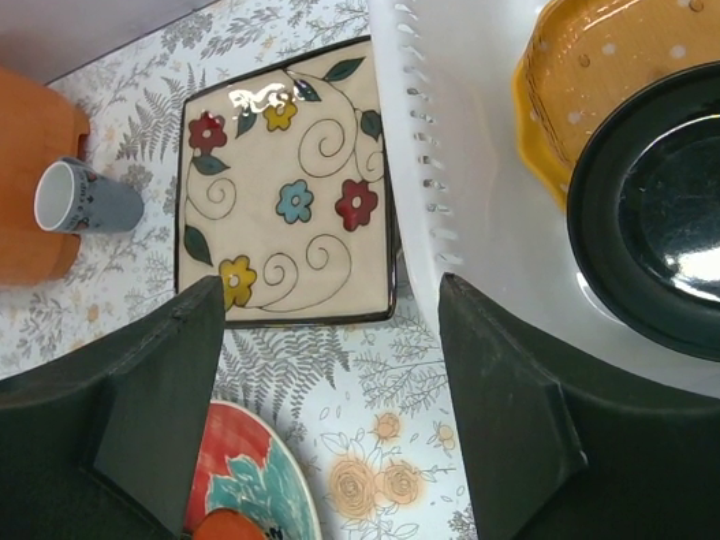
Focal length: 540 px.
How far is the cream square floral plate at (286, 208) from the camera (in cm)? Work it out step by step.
Real span ≈ 20.9 cm
Edge pixels: (279, 65), (288, 323)
Span in pixels = √((288 - 279)² + (323 - 65)²) = 258 px
Depth = focal length × real span / span in pixels = 540 × 20.9 / 258 = 43.7 cm
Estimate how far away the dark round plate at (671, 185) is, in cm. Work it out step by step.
Real span ≈ 13.8 cm
Edge pixels: (670, 77), (670, 347)
Span in pixels = 347 - 77 = 270 px
Depth = focal length × real span / span in pixels = 540 × 13.8 / 270 = 27.6 cm
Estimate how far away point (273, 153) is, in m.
0.441
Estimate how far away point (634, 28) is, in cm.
33.0
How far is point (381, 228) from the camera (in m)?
0.369
